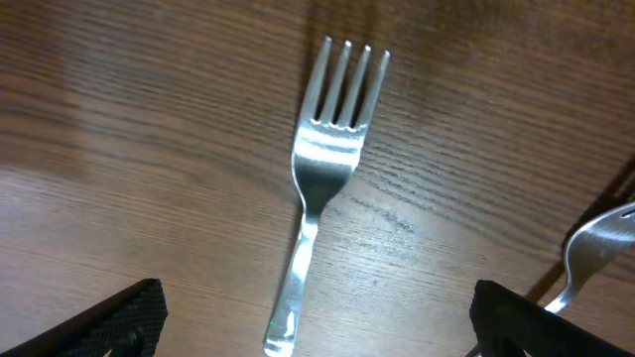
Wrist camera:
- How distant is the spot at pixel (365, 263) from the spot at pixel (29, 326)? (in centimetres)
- A straight line from the spot at pixel (29, 326) to the spot at pixel (365, 263) would be 21.6 centimeters long.
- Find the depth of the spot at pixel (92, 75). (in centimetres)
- The camera is separated from the spot at pixel (92, 75) by 11.9 centimeters.
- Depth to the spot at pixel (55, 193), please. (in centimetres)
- The spot at pixel (55, 193) lies at roughly 14.8 centimeters from the camera.
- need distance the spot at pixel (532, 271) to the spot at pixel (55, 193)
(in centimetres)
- In the real scene, the spot at pixel (532, 271) and the spot at pixel (55, 193) are separated by 23.0 centimeters, point to point.
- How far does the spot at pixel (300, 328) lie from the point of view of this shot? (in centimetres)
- The spot at pixel (300, 328) lies at roughly 18.8 centimeters from the camera.
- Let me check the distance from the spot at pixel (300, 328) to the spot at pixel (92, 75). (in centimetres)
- As the crow flies, the spot at pixel (300, 328) to the spot at pixel (92, 75) is 16.3 centimeters.
